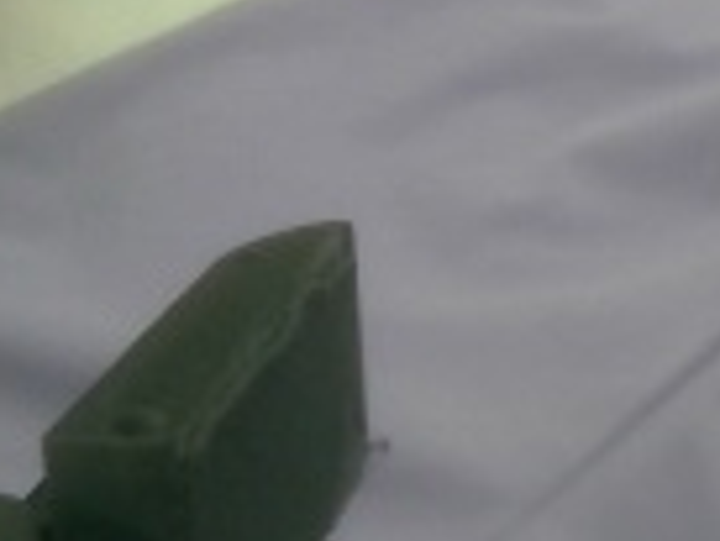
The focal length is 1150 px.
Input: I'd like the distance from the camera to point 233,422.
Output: 7.6 cm from the camera.
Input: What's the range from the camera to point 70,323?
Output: The camera is 25.3 cm from point 70,323.
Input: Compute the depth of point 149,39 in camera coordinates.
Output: The camera is 31.0 cm from point 149,39.
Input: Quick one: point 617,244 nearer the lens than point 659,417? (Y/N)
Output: N
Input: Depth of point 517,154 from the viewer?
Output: It's 25.7 cm away.
